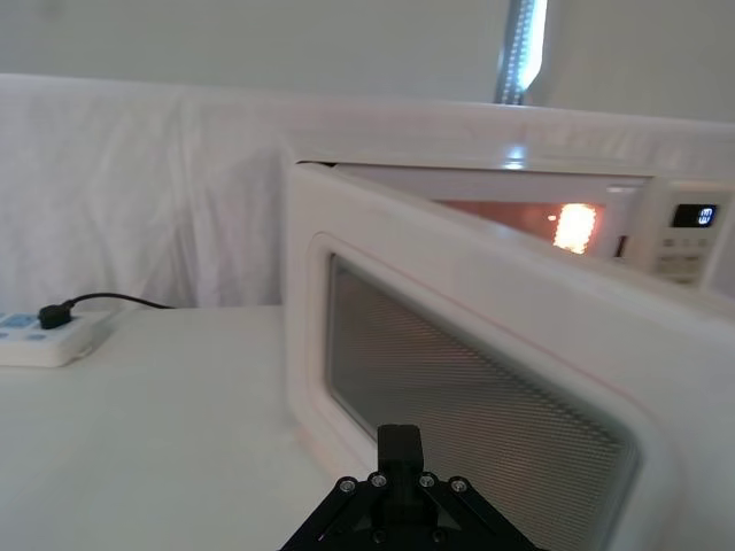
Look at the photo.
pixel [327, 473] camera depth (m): 0.392
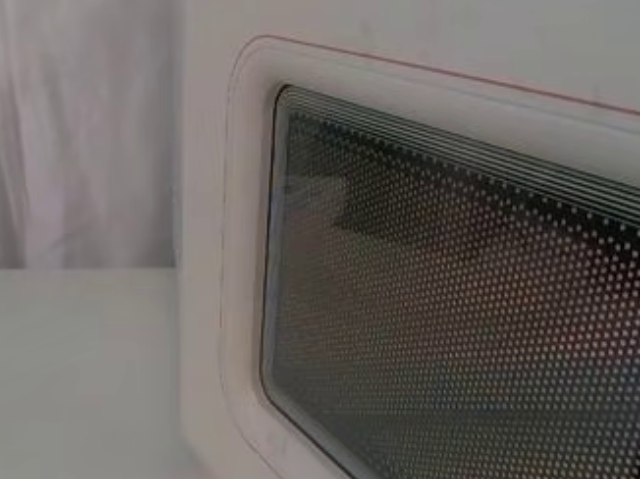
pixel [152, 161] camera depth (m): 0.666
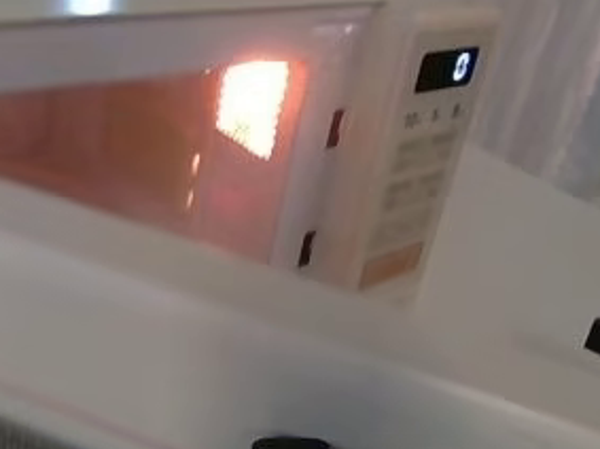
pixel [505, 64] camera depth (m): 1.220
